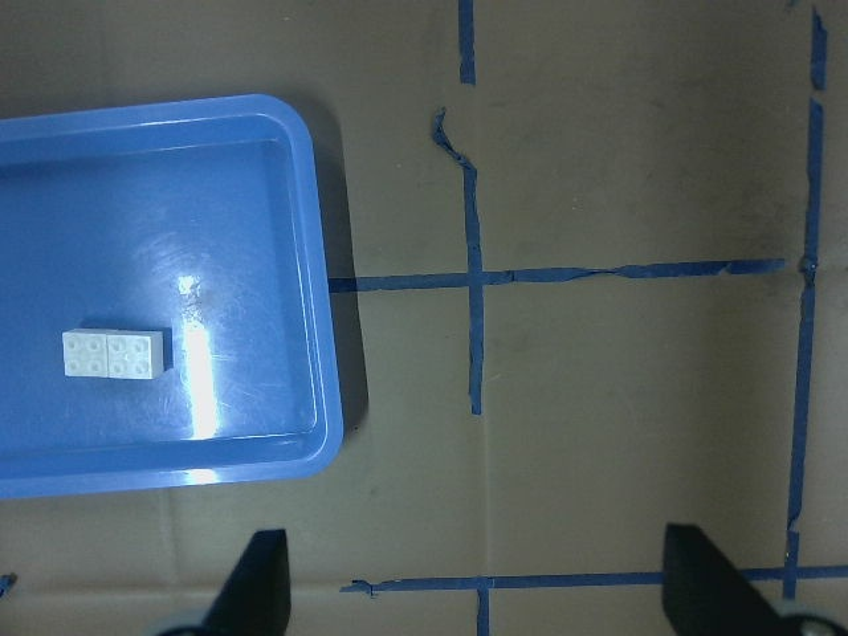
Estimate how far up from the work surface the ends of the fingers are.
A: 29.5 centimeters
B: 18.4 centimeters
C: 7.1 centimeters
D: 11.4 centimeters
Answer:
A
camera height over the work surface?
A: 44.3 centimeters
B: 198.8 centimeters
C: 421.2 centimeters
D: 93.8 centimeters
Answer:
A
